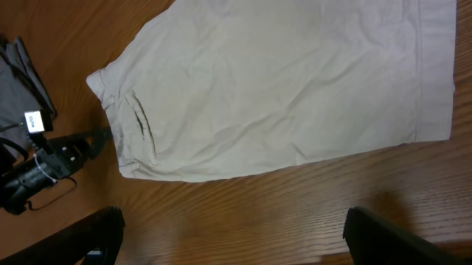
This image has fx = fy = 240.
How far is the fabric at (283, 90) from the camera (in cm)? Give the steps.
Real size ≈ 55.2 cm
Endpoints: (93, 90), (453, 90)
Size in pixels = 453 − 93 = 360 px
Distance from the camera = focal length × real size / size in pixels = 240 × 55.2 / 360 = 36.8 cm
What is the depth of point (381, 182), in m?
0.30
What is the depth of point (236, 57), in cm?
35.7
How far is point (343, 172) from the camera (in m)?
0.32
